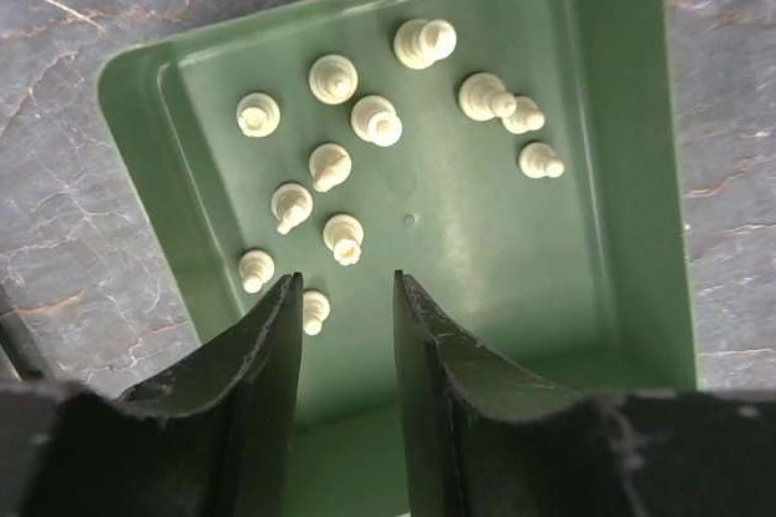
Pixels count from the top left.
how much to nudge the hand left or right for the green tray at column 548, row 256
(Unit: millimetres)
Right 96 millimetres.
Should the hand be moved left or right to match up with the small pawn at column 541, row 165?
Right.
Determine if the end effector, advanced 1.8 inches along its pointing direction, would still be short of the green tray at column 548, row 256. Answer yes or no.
Yes.
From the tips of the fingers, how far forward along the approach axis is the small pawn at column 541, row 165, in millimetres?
84 millimetres.
